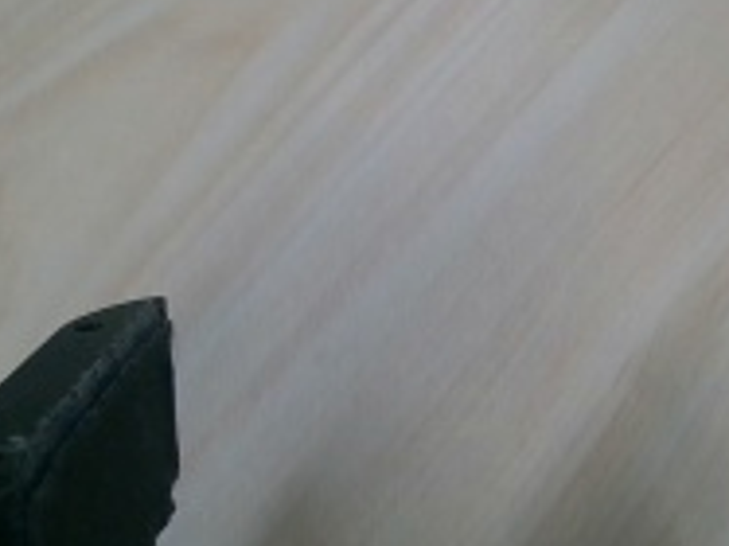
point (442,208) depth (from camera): 14.6 centimeters
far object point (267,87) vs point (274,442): point (267,87)
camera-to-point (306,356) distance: 13.6 centimeters
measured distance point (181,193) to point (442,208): 4.6 centimeters
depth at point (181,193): 15.2 centimeters
